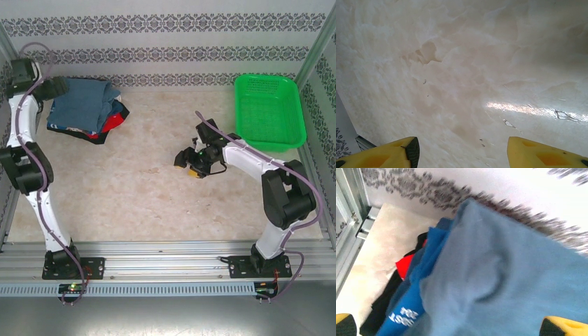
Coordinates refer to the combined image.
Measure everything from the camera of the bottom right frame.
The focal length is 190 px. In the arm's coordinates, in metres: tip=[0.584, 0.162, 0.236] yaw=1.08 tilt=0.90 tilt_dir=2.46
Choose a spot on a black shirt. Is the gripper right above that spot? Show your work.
Black shirt: pixel (380, 311)
Going straight down, the gripper lands at: (423, 331)
Gap right in the image: about -0.050 m
Gap up in the image: about 0.028 m
Image right, in the arm's axes = (cos(yaw), sin(yaw)) = (cos(1.08), sin(1.08)) = (0.471, 0.882)
Image up, in the arm's axes = (-sin(yaw), cos(yaw)) = (-0.882, 0.471)
Move = gap right * image right + gap up * image up = -0.050 * (0.471, 0.882) + 0.028 * (-0.882, 0.471) = (-0.048, -0.031) m
Goal = tip + move = (0.584, 0.162) + (-0.048, -0.031) = (0.536, 0.131) m
Length of the move = sqrt((-0.048)^2 + (-0.031)^2) = 0.057 m
Lined up (within 0.02 m)? 0.057 >= 0.02, so no
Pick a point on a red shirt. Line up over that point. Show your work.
Red shirt: pixel (404, 268)
Going straight down, the gripper lands at: (423, 331)
Gap right in the image: about -0.023 m
Gap up in the image: about 0.077 m
Image right, in the arm's axes = (cos(yaw), sin(yaw)) = (cos(1.08), sin(1.08)) = (0.471, 0.882)
Image up, in the arm's axes = (-sin(yaw), cos(yaw)) = (-0.882, 0.471)
Move = gap right * image right + gap up * image up = -0.023 * (0.471, 0.882) + 0.077 * (-0.882, 0.471) = (-0.079, 0.016) m
Goal = tip + move = (0.584, 0.162) + (-0.079, 0.016) = (0.505, 0.178) m
Length of the move = sqrt((-0.079)^2 + 0.016^2) = 0.081 m
Lined up before the move (within 0.02 m)? 0.081 >= 0.02, so no
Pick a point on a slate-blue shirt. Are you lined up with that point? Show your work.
Slate-blue shirt: pixel (496, 297)
Going straight down, the gripper lands at: (423, 331)
Gap right in the image: about 0.065 m
Gap up in the image: about 0.030 m
Image right, in the arm's axes = (cos(yaw), sin(yaw)) = (cos(1.08), sin(1.08)) = (0.471, 0.882)
Image up, in the arm's axes = (-sin(yaw), cos(yaw)) = (-0.882, 0.471)
Move = gap right * image right + gap up * image up = 0.065 * (0.471, 0.882) + 0.030 * (-0.882, 0.471) = (0.004, 0.071) m
Goal = tip + move = (0.584, 0.162) + (0.004, 0.071) = (0.588, 0.233) m
Length of the move = sqrt(0.004^2 + 0.071^2) = 0.071 m
Lined up (within 0.02 m)? 0.071 >= 0.02, so no
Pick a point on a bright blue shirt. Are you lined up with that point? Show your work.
Bright blue shirt: pixel (409, 309)
Going straight down, the gripper lands at: (423, 331)
Gap right in the image: about -0.015 m
Gap up in the image: about 0.022 m
Image right, in the arm's axes = (cos(yaw), sin(yaw)) = (cos(1.08), sin(1.08)) = (0.471, 0.882)
Image up, in the arm's axes = (-sin(yaw), cos(yaw)) = (-0.882, 0.471)
Move = gap right * image right + gap up * image up = -0.015 * (0.471, 0.882) + 0.022 * (-0.882, 0.471) = (-0.026, -0.003) m
Goal = tip + move = (0.584, 0.162) + (-0.026, -0.003) = (0.558, 0.159) m
Length of the move = sqrt((-0.026)^2 + (-0.003)^2) = 0.026 m
Lined up (within 0.02 m)? 0.026 >= 0.02, so no
